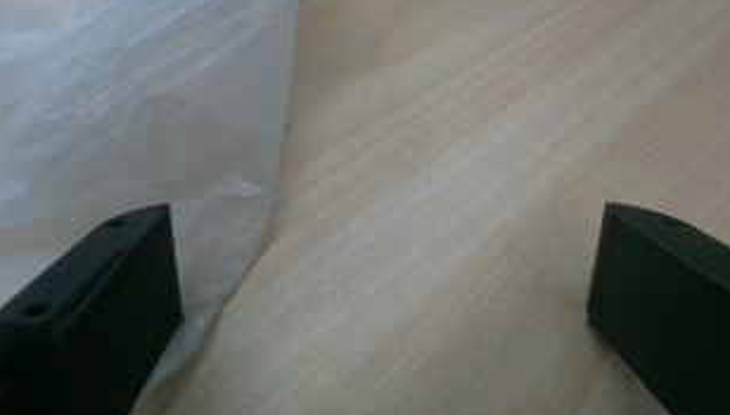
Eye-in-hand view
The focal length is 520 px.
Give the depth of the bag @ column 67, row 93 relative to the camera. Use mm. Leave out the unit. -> 106
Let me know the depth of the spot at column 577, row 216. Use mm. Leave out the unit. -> 115
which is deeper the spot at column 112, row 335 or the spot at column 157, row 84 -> spot at column 157, row 84
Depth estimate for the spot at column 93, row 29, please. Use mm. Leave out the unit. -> 118
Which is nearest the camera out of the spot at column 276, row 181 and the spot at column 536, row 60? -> spot at column 276, row 181
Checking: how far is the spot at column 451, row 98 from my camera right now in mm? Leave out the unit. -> 129
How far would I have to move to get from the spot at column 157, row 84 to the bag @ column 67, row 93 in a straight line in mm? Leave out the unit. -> 18
